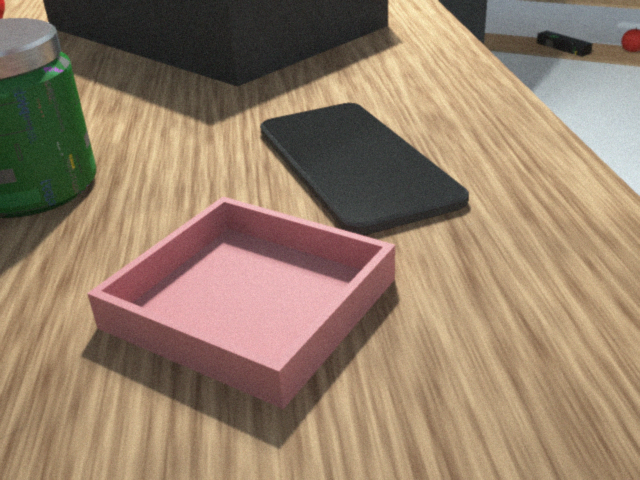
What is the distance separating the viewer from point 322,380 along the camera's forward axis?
29.1 cm

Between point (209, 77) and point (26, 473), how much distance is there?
1.341 ft

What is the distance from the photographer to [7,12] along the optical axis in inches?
32.32

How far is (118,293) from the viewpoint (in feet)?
1.072

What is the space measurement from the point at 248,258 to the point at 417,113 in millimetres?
212

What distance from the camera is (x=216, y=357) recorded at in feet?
0.937

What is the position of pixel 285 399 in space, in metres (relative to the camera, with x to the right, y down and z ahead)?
(-0.014, 0.063, 0.278)

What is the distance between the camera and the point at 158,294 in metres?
0.341

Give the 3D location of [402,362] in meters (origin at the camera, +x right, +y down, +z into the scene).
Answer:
(0.035, 0.051, 0.297)

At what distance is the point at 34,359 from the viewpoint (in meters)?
0.311

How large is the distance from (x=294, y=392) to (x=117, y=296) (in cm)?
10.0

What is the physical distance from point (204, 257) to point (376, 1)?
0.404m

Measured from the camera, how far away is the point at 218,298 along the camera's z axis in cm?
33.6

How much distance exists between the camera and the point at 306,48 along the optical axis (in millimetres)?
625

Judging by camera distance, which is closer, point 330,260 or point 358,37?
point 330,260

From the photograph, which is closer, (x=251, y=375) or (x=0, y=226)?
(x=251, y=375)

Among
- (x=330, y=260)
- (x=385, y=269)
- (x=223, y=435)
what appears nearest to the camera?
(x=223, y=435)

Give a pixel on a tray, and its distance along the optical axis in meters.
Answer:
(246, 296), 0.336 meters
